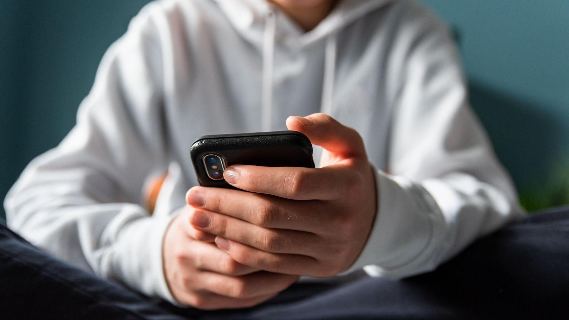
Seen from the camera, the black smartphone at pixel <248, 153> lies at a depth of 14.7 in.
